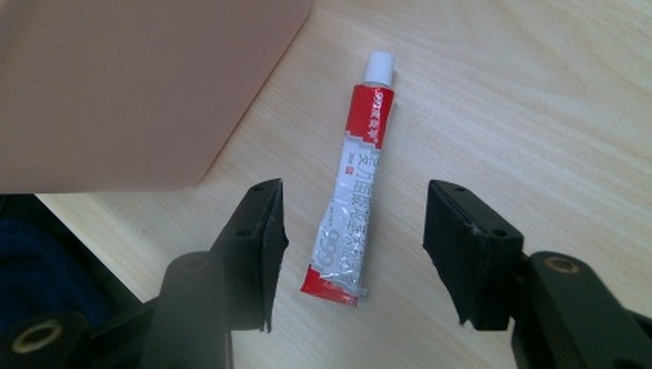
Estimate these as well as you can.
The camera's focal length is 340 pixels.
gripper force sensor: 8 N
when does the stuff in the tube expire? Can't tell, no expiry date is readable in the photo.
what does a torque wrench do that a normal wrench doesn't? It lets you tighten a fastener to a set torque.
How much distance separates the camera from the glue tube at (349, 192)? Roughly is fine. Don't use digits. Seventeen centimetres
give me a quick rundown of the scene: A red and white tube with a white cap lies on a light wood-grain surface, between two black gripper fingers. A flat pinkish-brown panel covers the top left, and there's something dark blue at the lower left past the table edge.
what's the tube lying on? a light wood-grain tabletop
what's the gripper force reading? 8 N
